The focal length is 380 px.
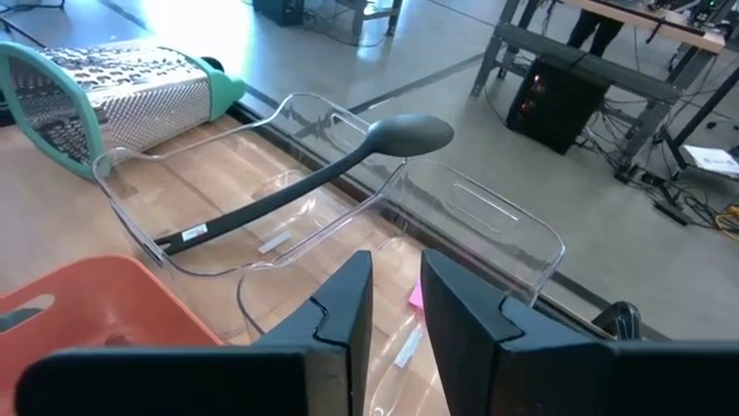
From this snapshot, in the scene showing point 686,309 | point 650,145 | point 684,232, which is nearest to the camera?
point 686,309

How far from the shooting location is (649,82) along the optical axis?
89.86 inches

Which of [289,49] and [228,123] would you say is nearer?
[228,123]

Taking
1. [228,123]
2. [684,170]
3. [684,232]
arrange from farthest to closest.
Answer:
1. [684,170]
2. [684,232]
3. [228,123]

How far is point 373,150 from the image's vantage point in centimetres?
40.0

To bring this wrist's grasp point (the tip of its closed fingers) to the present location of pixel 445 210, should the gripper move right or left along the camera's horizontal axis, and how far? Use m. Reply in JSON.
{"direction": "right", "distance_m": 0.075}

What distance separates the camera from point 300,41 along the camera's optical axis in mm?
3155

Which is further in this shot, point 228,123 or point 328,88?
point 328,88

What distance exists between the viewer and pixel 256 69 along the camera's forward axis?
2631 mm

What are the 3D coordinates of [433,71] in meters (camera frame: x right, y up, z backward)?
(0.568, 1.153, -3.235)

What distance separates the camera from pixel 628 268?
1.841 metres

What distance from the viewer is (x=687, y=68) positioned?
2.274m

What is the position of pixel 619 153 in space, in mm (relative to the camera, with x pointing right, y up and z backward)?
(1789, 367, -2645)

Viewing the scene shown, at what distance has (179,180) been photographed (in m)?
0.451

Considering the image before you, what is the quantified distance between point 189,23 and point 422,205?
3304mm

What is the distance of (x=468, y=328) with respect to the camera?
0.238 ft

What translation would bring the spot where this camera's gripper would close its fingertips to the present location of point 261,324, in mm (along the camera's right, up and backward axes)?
(-107, -89, -230)

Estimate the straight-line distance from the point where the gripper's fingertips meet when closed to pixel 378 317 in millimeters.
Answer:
273

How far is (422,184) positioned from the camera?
0.407 m

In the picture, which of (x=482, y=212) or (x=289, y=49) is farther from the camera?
(x=289, y=49)

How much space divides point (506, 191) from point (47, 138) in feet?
6.809

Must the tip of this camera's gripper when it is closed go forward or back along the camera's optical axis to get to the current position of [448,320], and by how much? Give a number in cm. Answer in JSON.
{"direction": "back", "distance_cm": 2.6}

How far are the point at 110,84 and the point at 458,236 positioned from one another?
41.4 centimetres

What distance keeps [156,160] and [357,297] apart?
0.481 meters

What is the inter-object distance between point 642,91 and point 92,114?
2856 mm

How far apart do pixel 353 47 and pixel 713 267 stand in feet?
9.498

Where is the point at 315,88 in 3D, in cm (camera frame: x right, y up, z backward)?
(-35.9, 80.4, -259.7)
